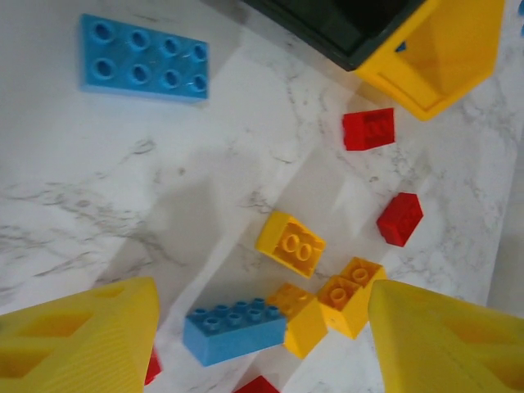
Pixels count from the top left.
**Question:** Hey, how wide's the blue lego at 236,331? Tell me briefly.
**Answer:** I'd say 33 millimetres.

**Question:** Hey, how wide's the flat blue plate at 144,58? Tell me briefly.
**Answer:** I'd say 33 millimetres.

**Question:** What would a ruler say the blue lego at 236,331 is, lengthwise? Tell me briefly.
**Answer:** Estimated 69 millimetres.

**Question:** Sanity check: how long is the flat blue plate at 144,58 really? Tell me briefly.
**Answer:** Probably 63 millimetres.

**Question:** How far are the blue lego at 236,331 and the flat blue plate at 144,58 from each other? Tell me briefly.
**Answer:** approx 162 millimetres

